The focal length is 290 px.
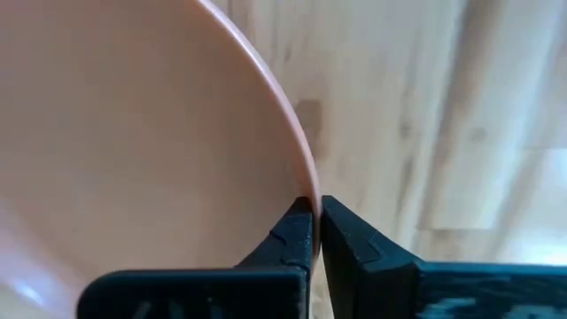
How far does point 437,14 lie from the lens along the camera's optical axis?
0.389 feet

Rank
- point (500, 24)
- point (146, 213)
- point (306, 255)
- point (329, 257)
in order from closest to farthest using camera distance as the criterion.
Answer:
point (306, 255), point (329, 257), point (500, 24), point (146, 213)

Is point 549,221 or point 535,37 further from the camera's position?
point 549,221

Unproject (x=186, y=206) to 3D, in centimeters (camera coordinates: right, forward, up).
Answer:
(-5.3, 14.8, -2.4)

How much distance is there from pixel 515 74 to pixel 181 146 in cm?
15.7

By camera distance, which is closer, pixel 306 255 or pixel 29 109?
pixel 306 255

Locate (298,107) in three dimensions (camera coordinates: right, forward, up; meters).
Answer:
(0.004, 0.135, 0.025)

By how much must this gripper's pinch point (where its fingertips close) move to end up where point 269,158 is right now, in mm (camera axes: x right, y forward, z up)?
(-18, 11, 19)

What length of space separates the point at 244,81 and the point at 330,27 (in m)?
0.04

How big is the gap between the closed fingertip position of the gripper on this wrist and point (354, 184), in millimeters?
48

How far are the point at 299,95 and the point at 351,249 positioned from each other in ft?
0.27

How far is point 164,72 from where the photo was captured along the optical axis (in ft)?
0.41

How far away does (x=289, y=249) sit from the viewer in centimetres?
6.6

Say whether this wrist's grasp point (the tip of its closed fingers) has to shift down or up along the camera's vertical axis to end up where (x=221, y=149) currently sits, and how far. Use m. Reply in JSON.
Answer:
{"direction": "up", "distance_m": 0.024}

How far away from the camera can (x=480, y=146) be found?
0.14 metres

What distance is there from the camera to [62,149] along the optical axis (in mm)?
141

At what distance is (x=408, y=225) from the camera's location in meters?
0.16

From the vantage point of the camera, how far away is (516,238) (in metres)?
0.16

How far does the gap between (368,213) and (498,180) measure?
69mm

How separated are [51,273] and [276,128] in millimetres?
159

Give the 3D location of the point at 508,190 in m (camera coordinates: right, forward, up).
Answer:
(0.117, 0.151, -0.016)

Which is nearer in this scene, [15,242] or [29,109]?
[29,109]

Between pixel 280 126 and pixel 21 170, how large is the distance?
13.6cm

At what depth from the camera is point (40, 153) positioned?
141mm

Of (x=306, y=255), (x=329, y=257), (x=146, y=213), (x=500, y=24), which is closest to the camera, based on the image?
(x=306, y=255)

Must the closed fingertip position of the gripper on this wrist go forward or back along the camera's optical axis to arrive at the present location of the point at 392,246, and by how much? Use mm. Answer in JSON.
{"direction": "back", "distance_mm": 42}

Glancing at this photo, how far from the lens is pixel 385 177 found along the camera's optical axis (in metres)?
0.15
